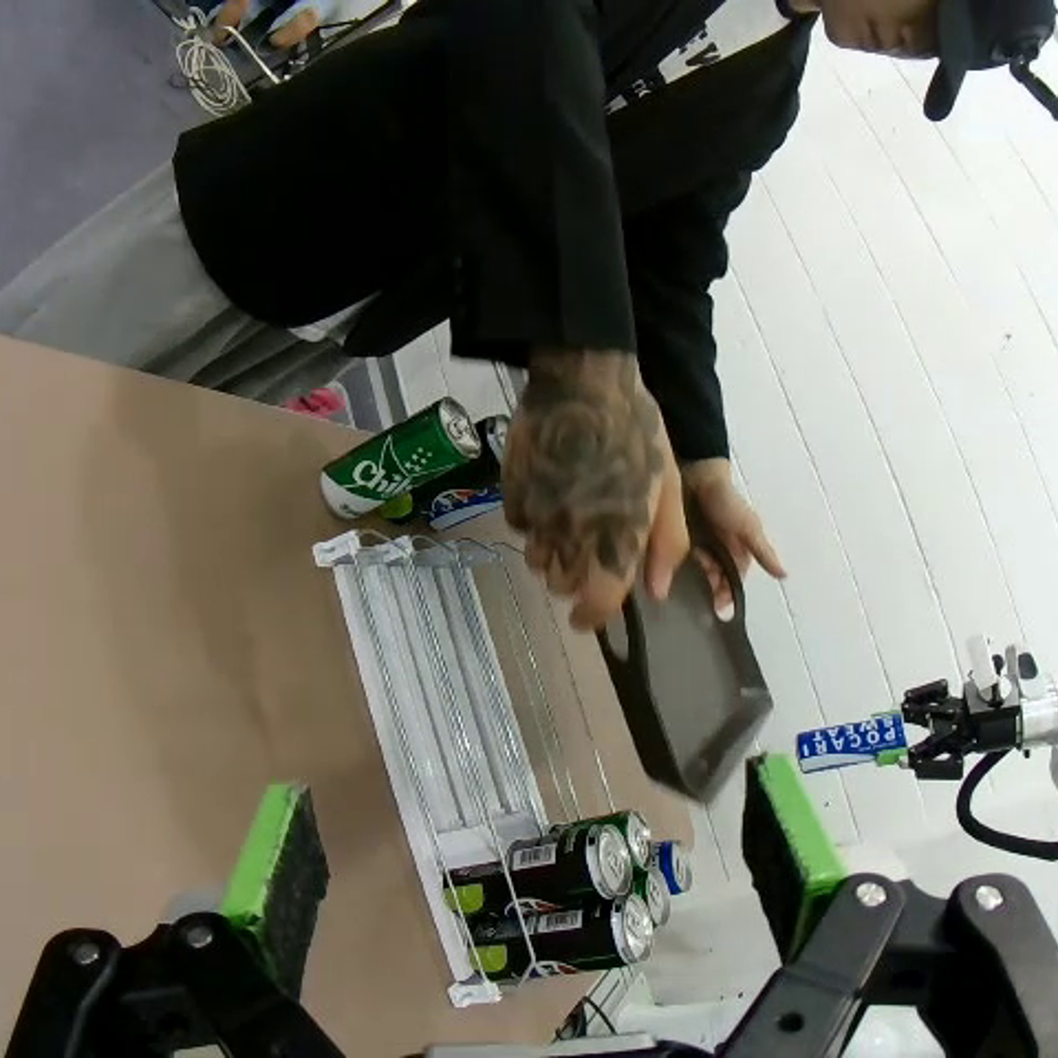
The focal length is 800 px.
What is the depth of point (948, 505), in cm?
190.8
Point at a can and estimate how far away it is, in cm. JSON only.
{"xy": [437, 439], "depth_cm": 58.1}
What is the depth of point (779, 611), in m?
2.05
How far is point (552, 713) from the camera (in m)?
0.87
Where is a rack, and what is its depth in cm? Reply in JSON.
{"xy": [481, 761], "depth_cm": 69.1}
